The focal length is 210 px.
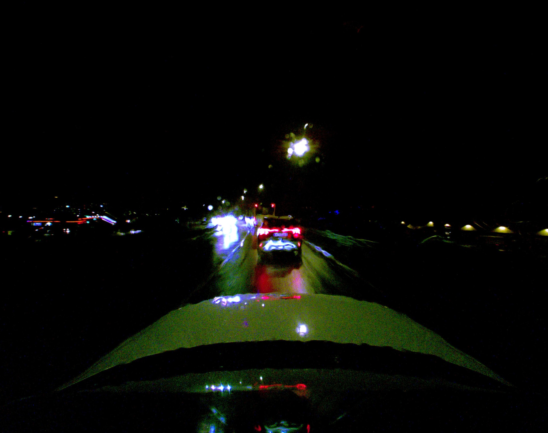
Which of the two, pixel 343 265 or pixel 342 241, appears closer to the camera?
pixel 343 265

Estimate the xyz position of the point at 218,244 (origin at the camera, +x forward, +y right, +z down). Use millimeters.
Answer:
(11803, -3403, 1638)

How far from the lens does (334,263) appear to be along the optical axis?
6676 millimetres

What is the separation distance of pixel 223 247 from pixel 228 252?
1570 mm

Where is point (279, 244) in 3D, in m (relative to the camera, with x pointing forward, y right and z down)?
(7.01, 0.06, 0.98)

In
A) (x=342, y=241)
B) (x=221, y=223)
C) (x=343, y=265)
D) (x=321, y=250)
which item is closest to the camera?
(x=343, y=265)

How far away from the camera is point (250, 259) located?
727 centimetres

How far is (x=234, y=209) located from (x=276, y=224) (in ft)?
231

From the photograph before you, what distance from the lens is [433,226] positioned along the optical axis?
7.21m

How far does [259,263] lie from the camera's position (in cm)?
711

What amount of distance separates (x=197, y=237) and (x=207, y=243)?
3728 mm

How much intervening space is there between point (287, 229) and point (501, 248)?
5.61 m

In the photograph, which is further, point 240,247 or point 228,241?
point 228,241

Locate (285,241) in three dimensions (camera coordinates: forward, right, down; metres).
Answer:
(7.12, 0.26, 0.91)

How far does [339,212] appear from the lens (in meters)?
58.9

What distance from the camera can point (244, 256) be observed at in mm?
8017

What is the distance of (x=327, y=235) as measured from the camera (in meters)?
9.83

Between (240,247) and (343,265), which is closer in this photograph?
(343,265)

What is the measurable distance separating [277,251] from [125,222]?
36.0 feet

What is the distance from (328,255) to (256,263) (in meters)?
2.69

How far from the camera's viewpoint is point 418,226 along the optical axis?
25.9 feet

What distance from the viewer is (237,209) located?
249 ft

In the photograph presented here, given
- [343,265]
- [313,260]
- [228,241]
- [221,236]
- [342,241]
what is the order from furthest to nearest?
[221,236], [228,241], [342,241], [313,260], [343,265]
